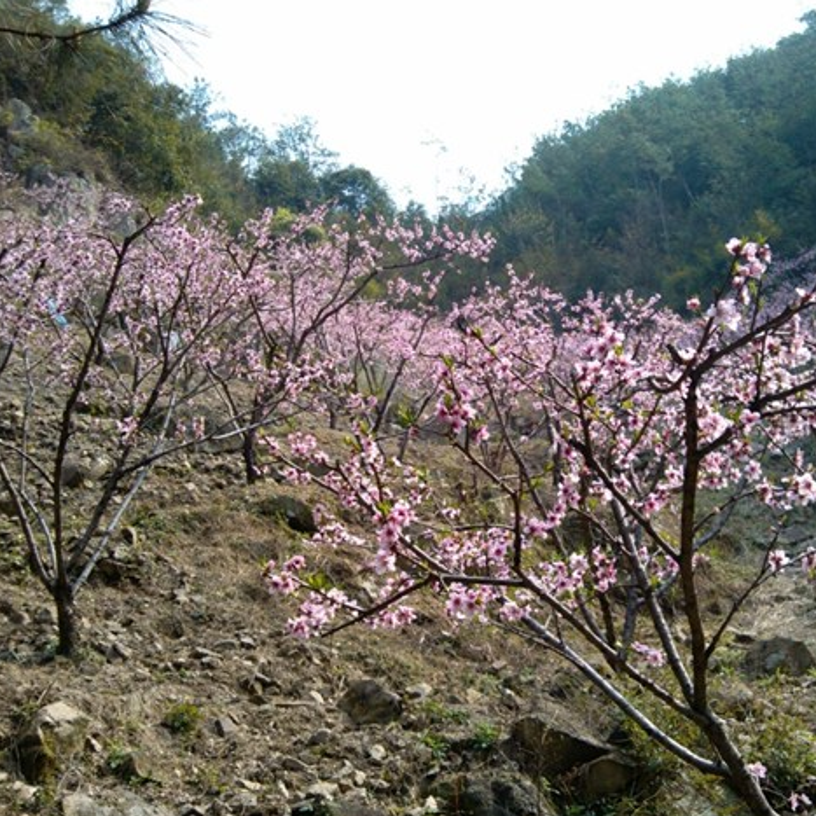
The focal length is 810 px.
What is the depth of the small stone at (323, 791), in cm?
419.1
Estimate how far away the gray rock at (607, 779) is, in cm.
456.2
